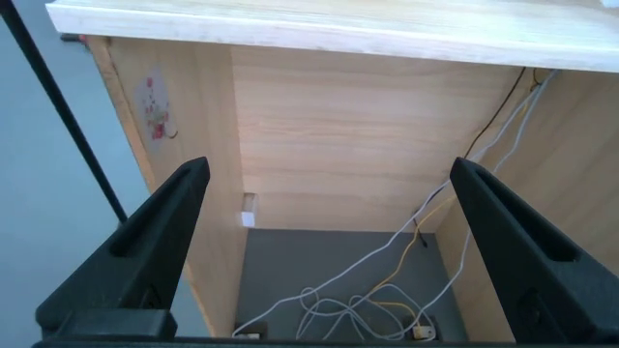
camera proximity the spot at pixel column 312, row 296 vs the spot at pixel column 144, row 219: the spot at pixel column 144, row 219
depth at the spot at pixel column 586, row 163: 68.8 cm
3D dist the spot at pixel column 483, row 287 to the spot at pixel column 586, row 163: 47.9 cm
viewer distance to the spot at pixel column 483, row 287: 100.4 cm
